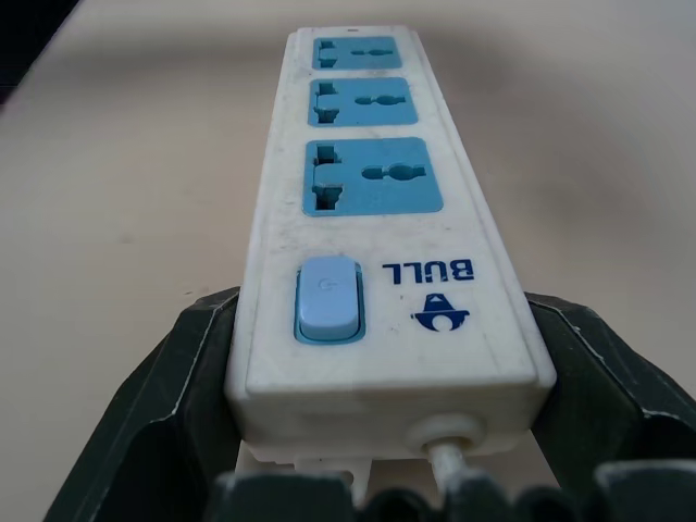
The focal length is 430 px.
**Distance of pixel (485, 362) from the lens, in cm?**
about 6.9 centimetres

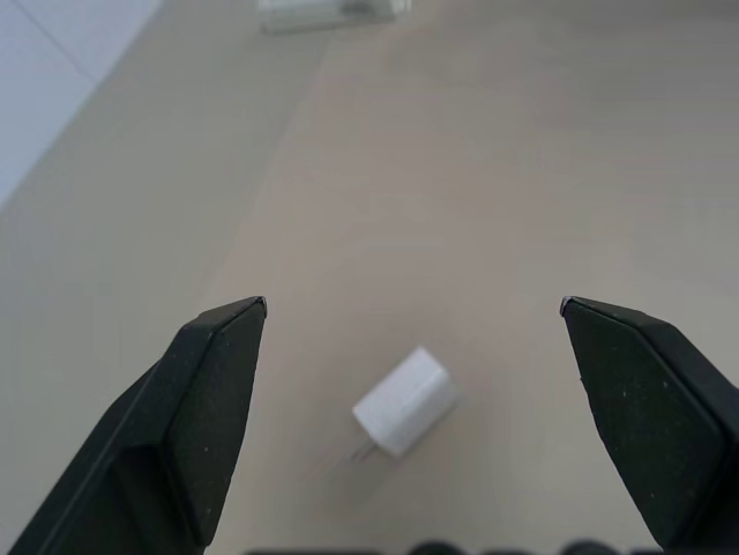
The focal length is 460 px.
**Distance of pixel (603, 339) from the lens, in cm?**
about 8.7 centimetres

